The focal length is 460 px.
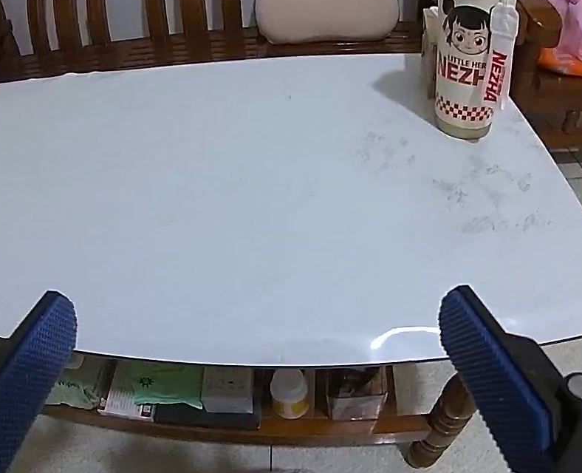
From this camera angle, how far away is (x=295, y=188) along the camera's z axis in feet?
1.381

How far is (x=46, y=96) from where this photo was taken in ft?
1.970

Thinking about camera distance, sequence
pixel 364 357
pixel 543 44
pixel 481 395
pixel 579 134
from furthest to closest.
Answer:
pixel 579 134 → pixel 543 44 → pixel 364 357 → pixel 481 395

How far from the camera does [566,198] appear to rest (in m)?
0.385

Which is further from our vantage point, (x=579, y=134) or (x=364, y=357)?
(x=579, y=134)

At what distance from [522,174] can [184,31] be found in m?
1.234

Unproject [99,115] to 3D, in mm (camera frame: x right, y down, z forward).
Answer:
(-252, -154, 545)

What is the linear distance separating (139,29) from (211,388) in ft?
4.350

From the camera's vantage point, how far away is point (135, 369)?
596mm

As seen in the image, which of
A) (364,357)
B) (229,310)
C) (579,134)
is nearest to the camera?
(364,357)

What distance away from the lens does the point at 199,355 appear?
12.02 inches

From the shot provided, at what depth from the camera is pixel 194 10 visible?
128.3 cm

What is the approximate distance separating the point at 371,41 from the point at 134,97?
2.845 feet

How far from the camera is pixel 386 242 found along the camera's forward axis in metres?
0.367

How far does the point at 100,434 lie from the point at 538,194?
31.61 inches

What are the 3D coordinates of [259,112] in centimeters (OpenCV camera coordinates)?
(-3.7, -14.6, 52.2)

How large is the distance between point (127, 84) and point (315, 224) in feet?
1.312

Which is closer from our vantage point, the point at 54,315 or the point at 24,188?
the point at 54,315

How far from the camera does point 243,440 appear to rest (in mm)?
607

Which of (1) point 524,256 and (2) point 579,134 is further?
(2) point 579,134

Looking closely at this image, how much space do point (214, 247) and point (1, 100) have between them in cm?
52.4

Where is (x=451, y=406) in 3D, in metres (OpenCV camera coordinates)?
(0.204, 0.221, 0.526)

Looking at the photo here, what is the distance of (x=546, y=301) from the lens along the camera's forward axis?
12.20 inches
